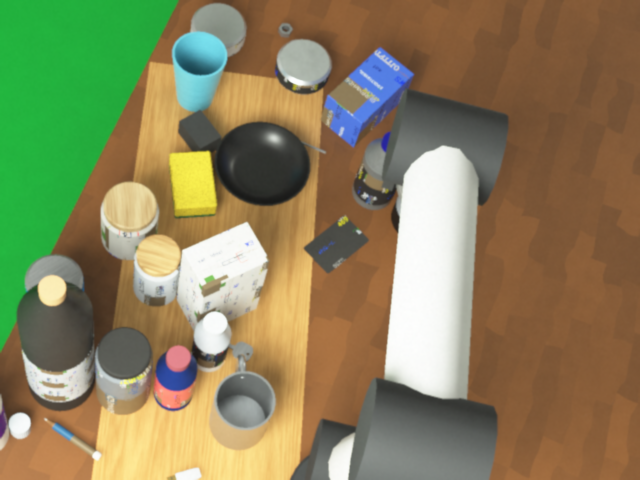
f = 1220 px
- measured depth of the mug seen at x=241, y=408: 165 cm
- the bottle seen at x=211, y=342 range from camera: 159 cm
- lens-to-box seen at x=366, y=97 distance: 182 cm
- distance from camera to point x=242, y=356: 161 cm
